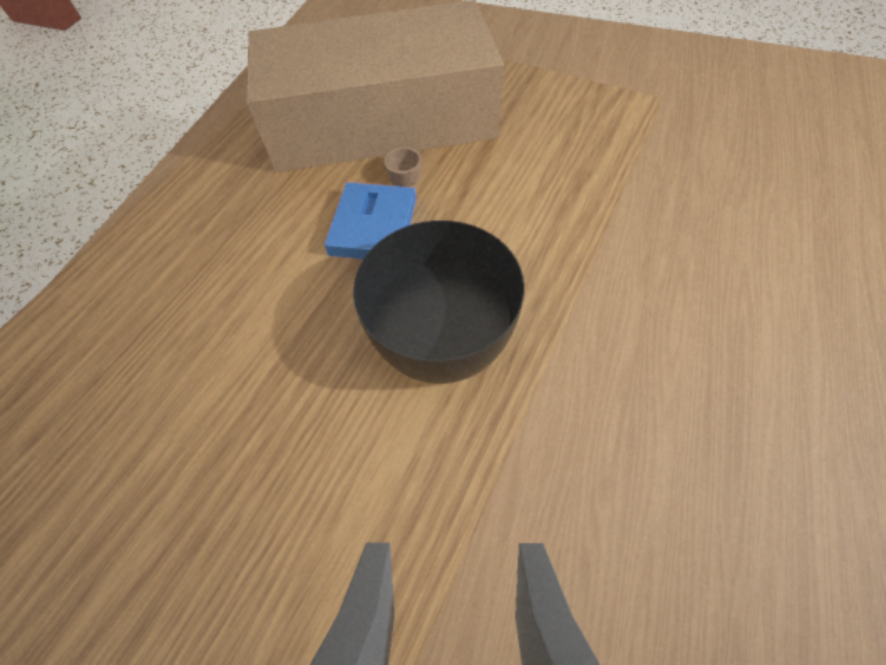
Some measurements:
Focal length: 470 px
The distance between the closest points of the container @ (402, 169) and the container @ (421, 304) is 9.5 cm.
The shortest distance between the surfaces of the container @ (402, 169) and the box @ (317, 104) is 1.5 cm.
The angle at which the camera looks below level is 60°.
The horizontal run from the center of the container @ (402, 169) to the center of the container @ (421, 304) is 17.1 cm.
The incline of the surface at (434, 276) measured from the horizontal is 0°.
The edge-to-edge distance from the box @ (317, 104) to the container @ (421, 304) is 14.4 cm.
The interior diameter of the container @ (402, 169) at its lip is 3.0 cm.
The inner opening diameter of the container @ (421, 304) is 11.7 cm.
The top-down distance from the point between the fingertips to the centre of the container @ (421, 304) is 18.9 cm.
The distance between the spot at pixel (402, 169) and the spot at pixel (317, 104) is 9.3 cm.
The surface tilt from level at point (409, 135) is 90°.
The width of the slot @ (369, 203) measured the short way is 1.0 cm.
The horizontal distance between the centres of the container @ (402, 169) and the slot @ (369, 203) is 5.7 cm.
